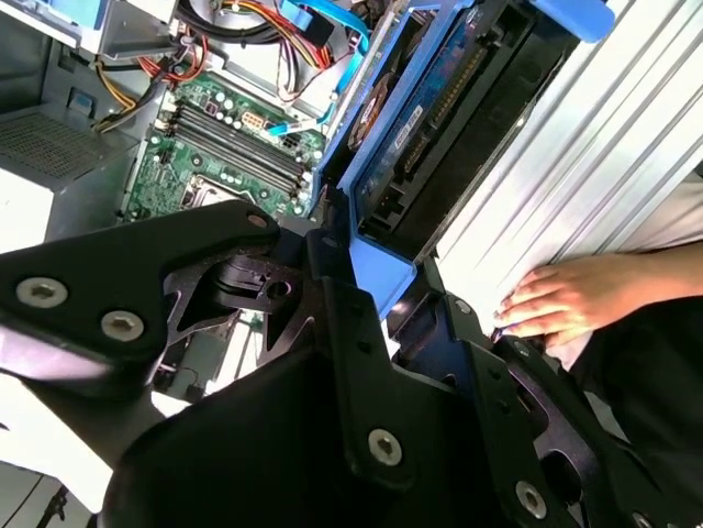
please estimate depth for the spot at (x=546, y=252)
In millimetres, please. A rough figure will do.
The distance from the camera to the spot at (x=546, y=252) is 506 mm.

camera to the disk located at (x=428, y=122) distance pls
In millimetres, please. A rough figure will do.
The z-distance from the camera to the disk located at (x=428, y=122) is 123 mm.

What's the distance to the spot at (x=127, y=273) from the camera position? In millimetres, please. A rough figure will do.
The image puts the spot at (x=127, y=273) at a depth of 75 mm.

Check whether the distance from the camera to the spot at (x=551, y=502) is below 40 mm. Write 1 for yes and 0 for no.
0

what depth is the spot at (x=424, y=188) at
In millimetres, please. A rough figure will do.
By my estimate, the spot at (x=424, y=188) is 131 mm from the camera.

